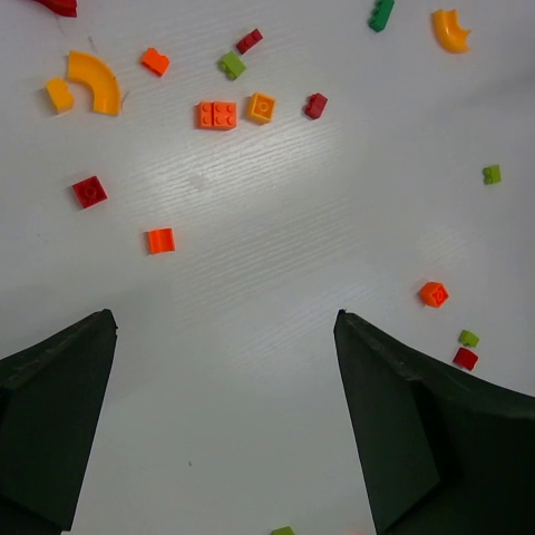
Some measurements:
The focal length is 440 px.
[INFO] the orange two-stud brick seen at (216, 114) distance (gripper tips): 188 millimetres
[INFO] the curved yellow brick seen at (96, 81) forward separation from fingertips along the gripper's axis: 179 millimetres
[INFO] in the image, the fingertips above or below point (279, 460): Above
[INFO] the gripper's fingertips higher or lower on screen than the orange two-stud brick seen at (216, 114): Lower
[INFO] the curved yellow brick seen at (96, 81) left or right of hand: Left
